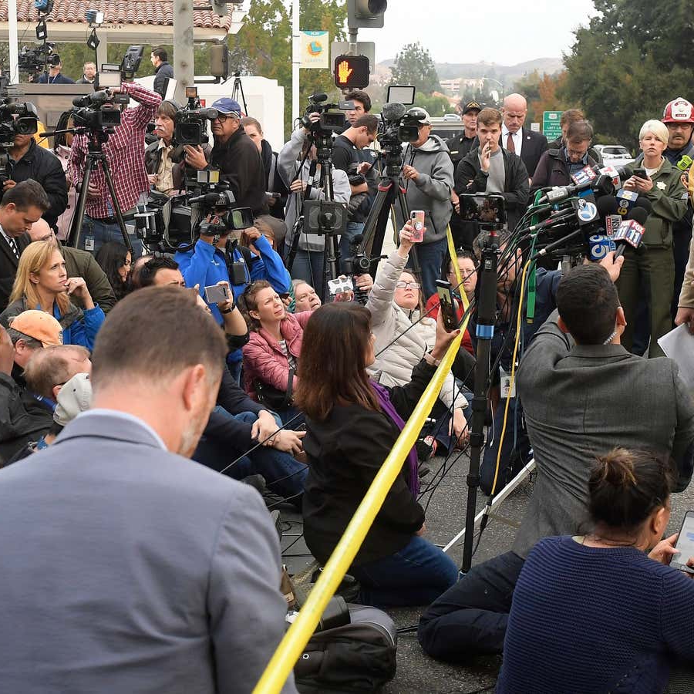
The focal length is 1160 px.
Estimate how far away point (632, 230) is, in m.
4.93
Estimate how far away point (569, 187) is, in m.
4.77
